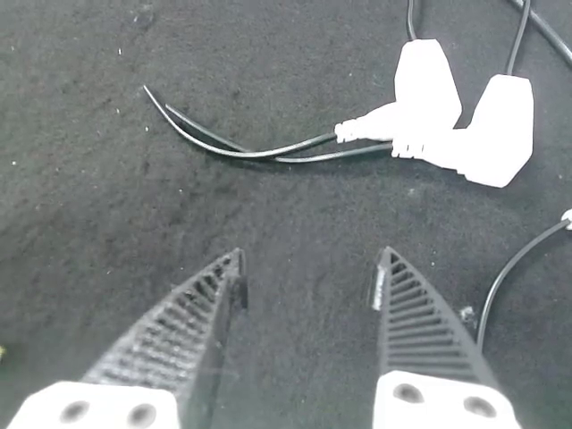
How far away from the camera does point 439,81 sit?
0.645 ft

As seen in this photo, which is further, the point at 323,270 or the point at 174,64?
the point at 174,64

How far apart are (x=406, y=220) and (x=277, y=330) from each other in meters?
0.081

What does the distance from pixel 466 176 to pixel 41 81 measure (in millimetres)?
247

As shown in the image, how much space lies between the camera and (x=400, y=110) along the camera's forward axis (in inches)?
7.76

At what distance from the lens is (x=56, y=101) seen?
0.239 m

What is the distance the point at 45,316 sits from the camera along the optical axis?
19.3 cm

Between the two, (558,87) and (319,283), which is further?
(558,87)

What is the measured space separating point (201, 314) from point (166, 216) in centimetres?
11.8

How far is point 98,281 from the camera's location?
0.648ft

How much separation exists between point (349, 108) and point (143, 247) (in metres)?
0.132

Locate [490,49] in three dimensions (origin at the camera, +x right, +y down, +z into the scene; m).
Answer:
(0.120, -0.091, 0.233)

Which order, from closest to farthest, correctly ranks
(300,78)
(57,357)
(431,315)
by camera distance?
1. (431,315)
2. (57,357)
3. (300,78)

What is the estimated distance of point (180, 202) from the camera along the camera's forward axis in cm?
21.0

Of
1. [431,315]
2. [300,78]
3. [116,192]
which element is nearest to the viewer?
[431,315]

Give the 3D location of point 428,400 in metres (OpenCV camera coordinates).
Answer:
(0.028, 0.037, 0.078)

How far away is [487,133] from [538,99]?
0.186 feet

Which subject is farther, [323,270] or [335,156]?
[335,156]

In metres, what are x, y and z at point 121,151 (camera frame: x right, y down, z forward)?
(-0.087, -0.031, 0.224)

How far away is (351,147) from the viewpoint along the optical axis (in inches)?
8.50

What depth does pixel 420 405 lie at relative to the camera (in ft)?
0.255

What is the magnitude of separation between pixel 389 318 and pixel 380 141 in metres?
0.128

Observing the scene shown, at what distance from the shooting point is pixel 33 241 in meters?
0.207
